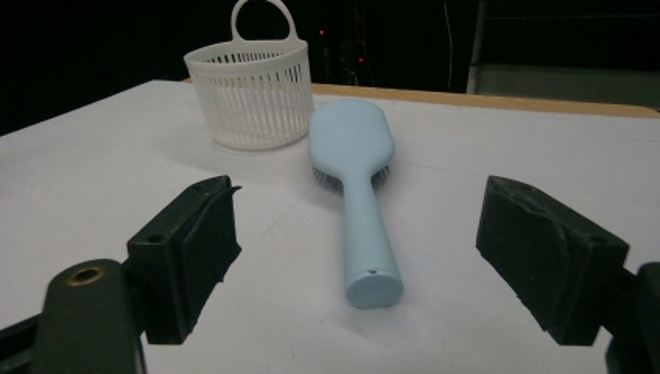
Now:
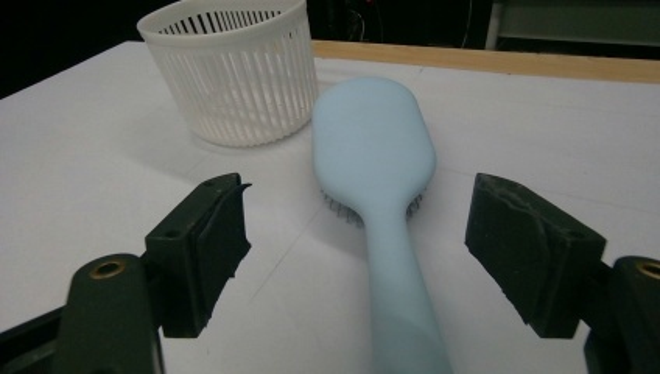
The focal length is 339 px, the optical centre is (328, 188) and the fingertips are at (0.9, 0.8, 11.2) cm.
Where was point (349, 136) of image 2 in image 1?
[334, 132]
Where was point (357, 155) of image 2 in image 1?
[339, 143]
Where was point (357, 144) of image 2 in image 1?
[339, 136]
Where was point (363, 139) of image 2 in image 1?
[344, 134]
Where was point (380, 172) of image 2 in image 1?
[354, 152]
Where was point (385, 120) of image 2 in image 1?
[360, 123]
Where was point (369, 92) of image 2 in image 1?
[350, 107]
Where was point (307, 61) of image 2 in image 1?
[307, 88]
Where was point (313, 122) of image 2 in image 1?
[309, 128]
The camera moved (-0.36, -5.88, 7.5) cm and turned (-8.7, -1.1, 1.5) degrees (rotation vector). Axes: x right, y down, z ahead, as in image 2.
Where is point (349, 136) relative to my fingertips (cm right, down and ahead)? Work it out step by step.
Match in image 1: (334, 132)
Lens distortion: small
Without the rotation = (334, 132) rotated by (8.7, 1.1, -1.5) degrees = (339, 77)
Shift in y = 77 - 136 = -59 px
Pixels from centre = 77 - 188 = -111 px
Depth = (focal length * move down - pixels from centre * move ahead) / shift = (339 * (-5.88) - (-111) * 7.5) / (-59) = (-1993.32 - (-832.5)) / (-59) = -1160.82 / (-59) = 19.7 cm
Right of the camera = (x - centre x) * depth / focal length = (349 - 328) * 19.7 / 339 = 1.2 cm
Down from the camera = (y - centre y) * depth / focal length = (136 - 188) * 19.7 / 339 = -3.0 cm
From the fingertips = (right, down, depth) - fingertips = (1.2, -3.0, 19.7) - (0.9, 0.8, 11.2) = (0.3, -3.8, 8.5) cm
Is that point where the fingertips would close? no
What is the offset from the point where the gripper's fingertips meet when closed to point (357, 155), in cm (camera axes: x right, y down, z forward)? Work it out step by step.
Match in image 1: (339, 143)
Lens distortion: small
Without the rotation = (339, 143) rotated by (8.7, 1.1, -1.5) degrees = (344, 89)
Shift in y = 89 - 155 = -66 px
Pixels from centre = 89 - 188 = -99 px
Depth = (focal length * move down - pixels from centre * move ahead) / shift = (339 * (-5.88) - (-99) * 7.5) / (-66) = (-1993.32 - (-742.5)) / (-66) = -1250.82 / (-66) = 19.0 cm
Right of the camera = (x - centre x) * depth / focal length = (357 - 328) * 19.0 / 339 = 1.6 cm
Down from the camera = (y - centre y) * depth / focal length = (155 - 188) * 19.0 / 339 = -1.8 cm
From the fingertips = (right, down, depth) - fingertips = (1.6, -1.8, 19.0) - (0.9, 0.8, 11.2) = (0.7, -2.6, 7.8) cm
Is that point where the fingertips would close? no
